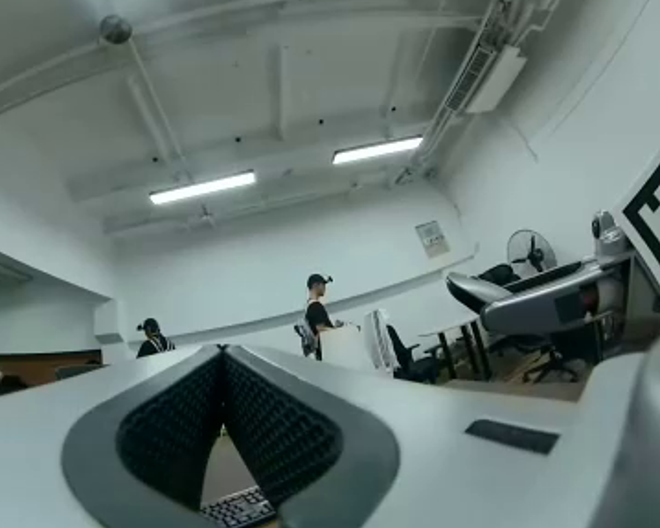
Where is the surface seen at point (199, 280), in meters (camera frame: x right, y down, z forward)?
(-1.944, 0.310, 3.940)

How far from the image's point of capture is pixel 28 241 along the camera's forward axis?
1651mm

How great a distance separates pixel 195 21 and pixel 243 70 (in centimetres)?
72.5

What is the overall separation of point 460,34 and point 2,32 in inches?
190.40

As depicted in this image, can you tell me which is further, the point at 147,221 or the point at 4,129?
the point at 147,221

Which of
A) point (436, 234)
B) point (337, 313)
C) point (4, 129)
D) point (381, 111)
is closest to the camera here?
point (4, 129)

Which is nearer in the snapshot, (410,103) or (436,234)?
(410,103)

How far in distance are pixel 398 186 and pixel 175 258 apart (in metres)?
4.090

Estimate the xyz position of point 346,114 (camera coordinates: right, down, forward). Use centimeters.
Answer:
(31.9, -196.1, 349.4)

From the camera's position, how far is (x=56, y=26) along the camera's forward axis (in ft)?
2.972

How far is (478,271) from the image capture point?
516.4 cm

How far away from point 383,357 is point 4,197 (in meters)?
4.102

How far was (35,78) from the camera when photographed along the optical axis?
111.1 cm

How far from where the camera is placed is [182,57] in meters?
1.784

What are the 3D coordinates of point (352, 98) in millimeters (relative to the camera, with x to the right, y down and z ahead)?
(390, -2044, 3225)

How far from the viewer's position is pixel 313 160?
3986 millimetres

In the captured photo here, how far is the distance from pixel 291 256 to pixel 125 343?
291.7 cm

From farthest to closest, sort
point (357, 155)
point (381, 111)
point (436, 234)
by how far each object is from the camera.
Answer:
1. point (436, 234)
2. point (381, 111)
3. point (357, 155)

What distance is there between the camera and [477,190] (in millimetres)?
4750

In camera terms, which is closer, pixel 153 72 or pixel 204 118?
pixel 153 72

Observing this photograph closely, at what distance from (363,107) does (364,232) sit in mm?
2006

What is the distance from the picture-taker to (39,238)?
5.955 feet

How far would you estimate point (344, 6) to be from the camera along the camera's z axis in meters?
1.990
